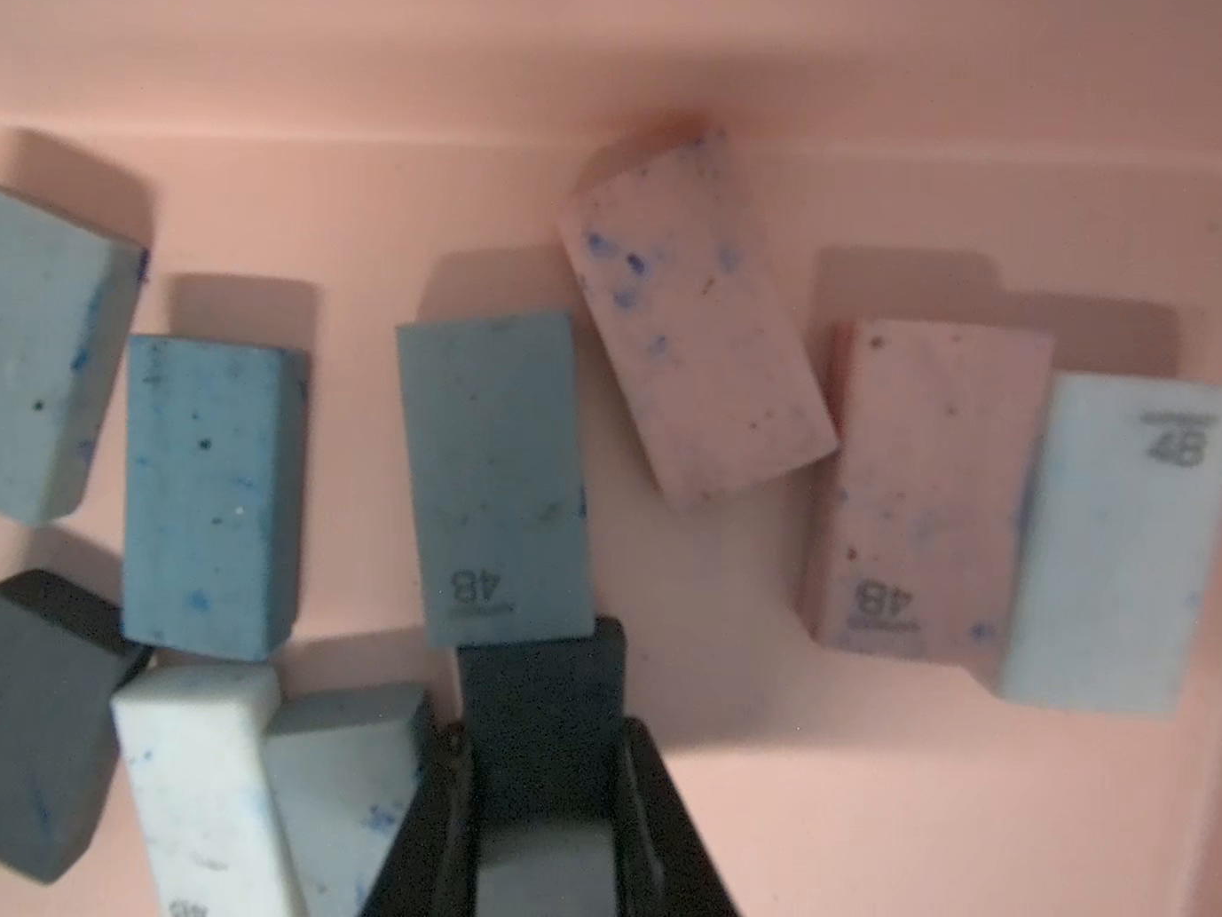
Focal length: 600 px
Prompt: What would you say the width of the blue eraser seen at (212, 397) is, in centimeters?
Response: 2.6 cm.

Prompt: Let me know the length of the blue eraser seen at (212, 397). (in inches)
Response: 1.7 in.

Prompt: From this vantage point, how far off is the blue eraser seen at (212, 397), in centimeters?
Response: 8.7 cm.

